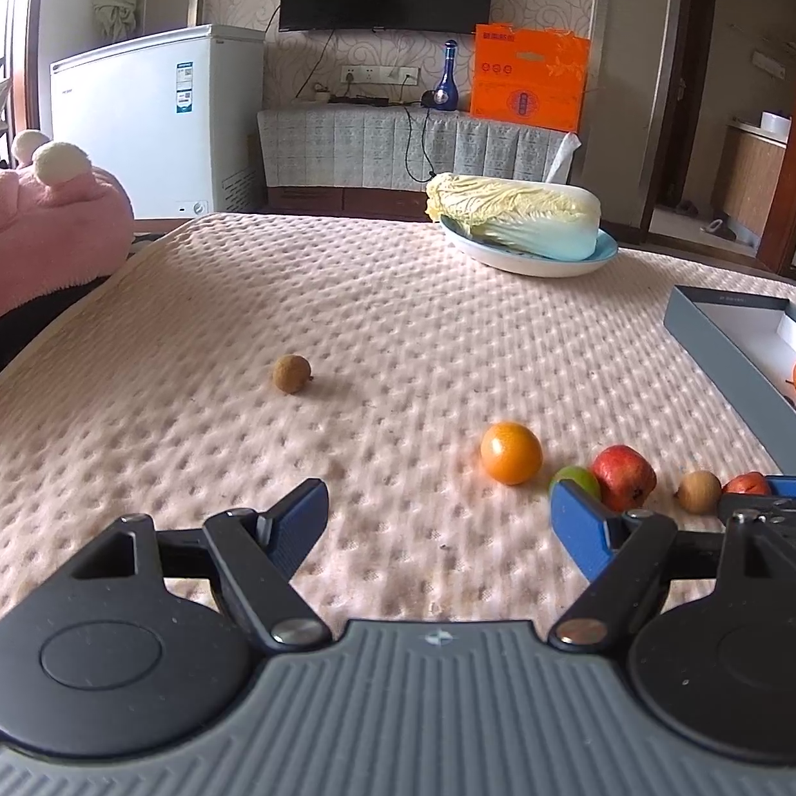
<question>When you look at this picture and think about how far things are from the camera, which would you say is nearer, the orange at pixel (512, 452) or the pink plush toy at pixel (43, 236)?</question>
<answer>orange</answer>
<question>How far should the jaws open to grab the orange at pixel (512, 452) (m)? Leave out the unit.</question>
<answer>0.033</answer>
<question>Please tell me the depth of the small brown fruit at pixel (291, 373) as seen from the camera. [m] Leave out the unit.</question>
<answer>0.290</answer>
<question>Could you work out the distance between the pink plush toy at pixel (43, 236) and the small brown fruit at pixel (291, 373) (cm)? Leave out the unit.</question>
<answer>28.2</answer>
